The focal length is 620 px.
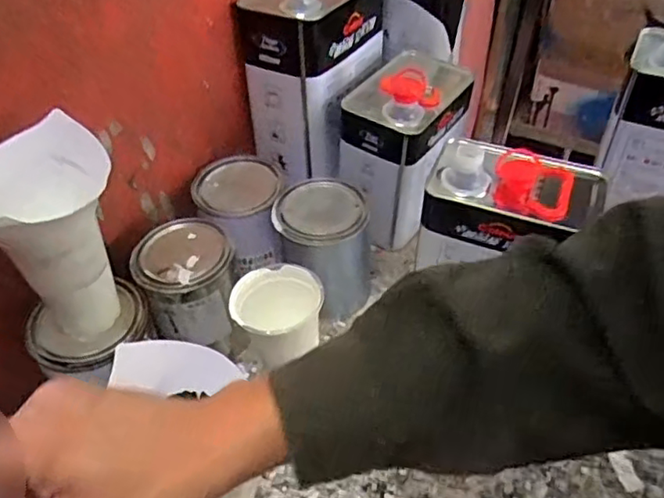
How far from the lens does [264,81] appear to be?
2.388 feet

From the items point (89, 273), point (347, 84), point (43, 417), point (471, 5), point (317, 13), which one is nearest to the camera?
point (43, 417)

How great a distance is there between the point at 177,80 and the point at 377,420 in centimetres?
49.2

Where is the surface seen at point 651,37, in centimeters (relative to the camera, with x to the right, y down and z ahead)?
(34.6, -23.0, 67.0)

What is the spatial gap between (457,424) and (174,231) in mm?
430

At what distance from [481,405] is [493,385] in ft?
0.038

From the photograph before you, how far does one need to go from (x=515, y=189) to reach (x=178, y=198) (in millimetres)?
376

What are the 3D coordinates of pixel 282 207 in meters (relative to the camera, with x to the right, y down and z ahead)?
(-0.056, -0.047, 0.697)

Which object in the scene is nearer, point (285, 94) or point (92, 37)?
point (92, 37)

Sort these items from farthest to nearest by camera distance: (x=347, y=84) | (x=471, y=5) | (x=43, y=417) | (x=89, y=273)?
(x=471, y=5), (x=347, y=84), (x=89, y=273), (x=43, y=417)

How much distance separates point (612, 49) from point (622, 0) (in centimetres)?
9.1

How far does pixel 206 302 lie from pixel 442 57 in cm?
46.5

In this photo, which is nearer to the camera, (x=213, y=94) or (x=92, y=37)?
(x=92, y=37)

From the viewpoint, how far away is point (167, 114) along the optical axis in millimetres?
667

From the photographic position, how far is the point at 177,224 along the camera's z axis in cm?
65.4

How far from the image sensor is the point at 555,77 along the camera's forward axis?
3.584ft

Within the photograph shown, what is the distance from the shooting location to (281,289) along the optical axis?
609 millimetres

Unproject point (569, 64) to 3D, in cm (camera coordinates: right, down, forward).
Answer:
(40.7, -31.7, 105.9)

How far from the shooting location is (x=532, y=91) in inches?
45.13

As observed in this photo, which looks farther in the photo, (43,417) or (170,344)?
(170,344)

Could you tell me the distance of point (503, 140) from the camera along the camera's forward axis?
1244 mm

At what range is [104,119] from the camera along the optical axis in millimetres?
596

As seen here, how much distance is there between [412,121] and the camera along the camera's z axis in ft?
2.277
